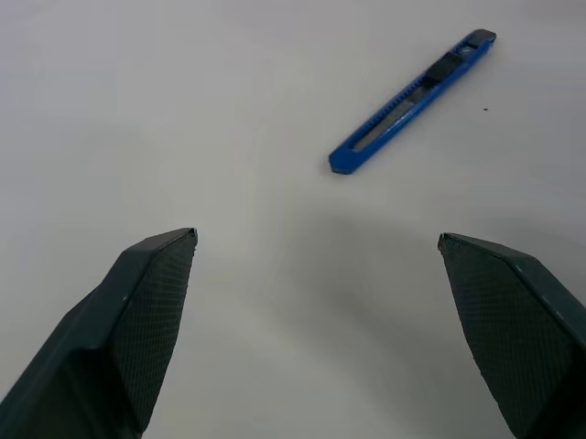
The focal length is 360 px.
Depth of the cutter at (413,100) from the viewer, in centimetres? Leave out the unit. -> 18.6
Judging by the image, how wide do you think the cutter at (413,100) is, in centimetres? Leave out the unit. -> 1.6
